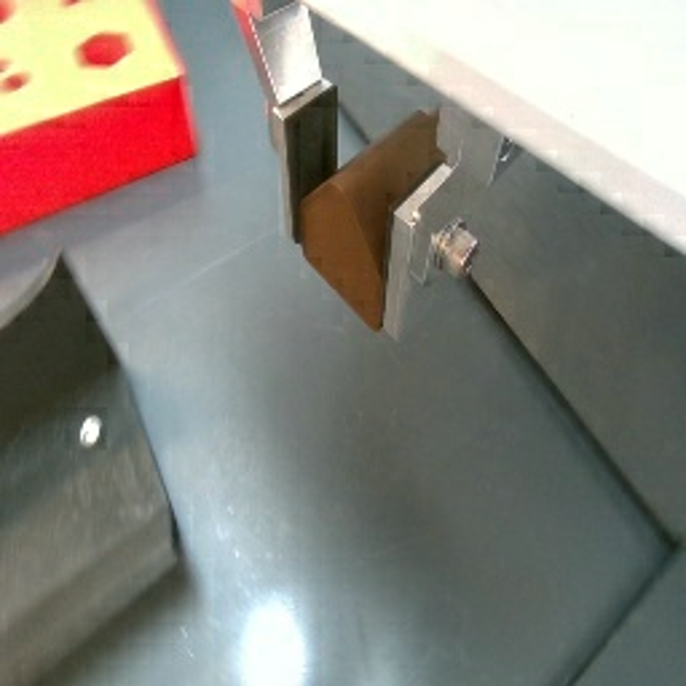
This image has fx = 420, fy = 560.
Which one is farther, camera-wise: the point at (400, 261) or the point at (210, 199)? The point at (210, 199)
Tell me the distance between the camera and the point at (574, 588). 20.1 centimeters
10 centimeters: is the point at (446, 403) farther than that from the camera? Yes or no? Yes
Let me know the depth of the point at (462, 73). 7.1 centimeters
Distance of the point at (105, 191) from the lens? 29.6 centimeters
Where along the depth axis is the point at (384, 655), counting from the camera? 18.6 centimeters
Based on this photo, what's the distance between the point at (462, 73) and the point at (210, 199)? 25.7 centimeters
